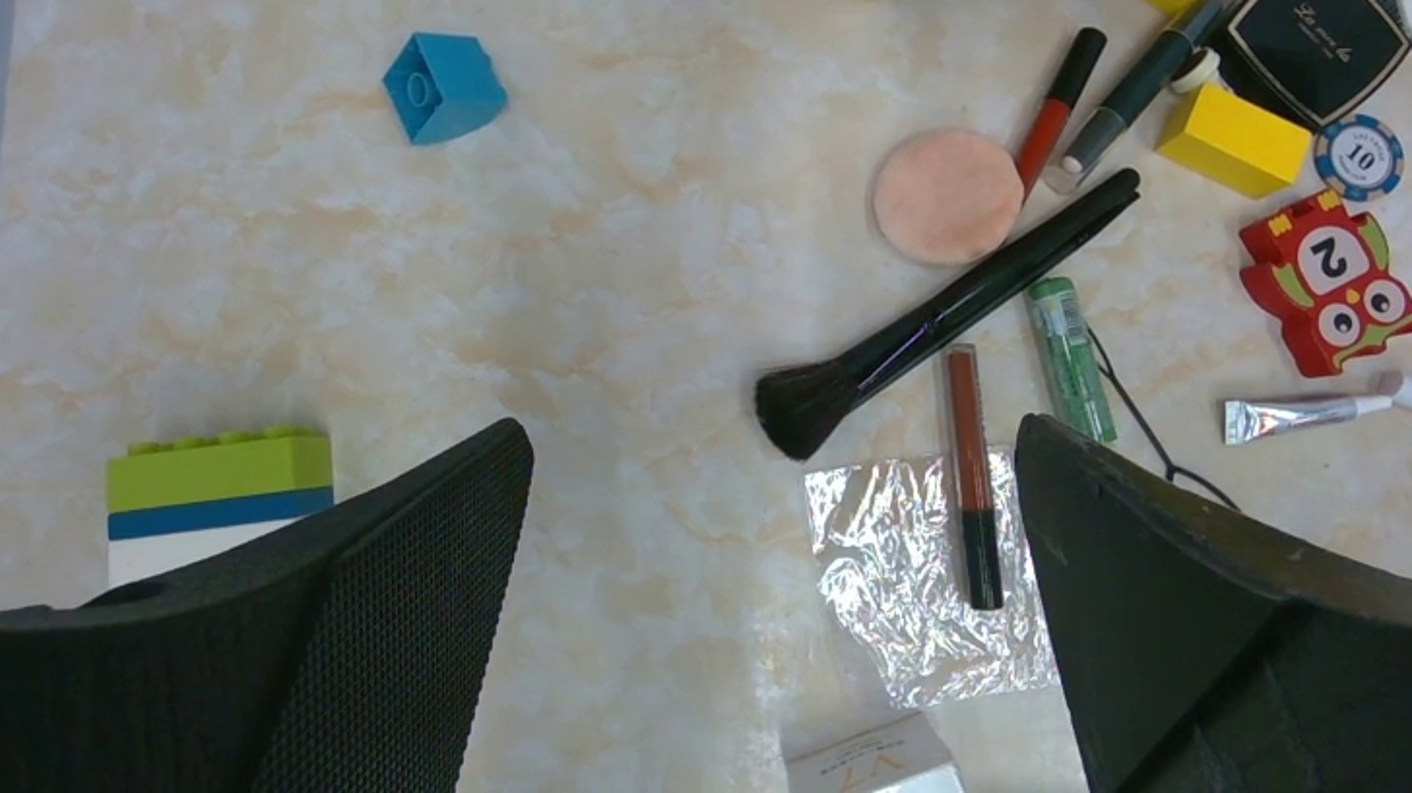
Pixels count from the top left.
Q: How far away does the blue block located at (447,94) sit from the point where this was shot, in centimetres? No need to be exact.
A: About 32 cm.
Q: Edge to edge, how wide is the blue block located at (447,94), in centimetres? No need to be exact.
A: About 4 cm.
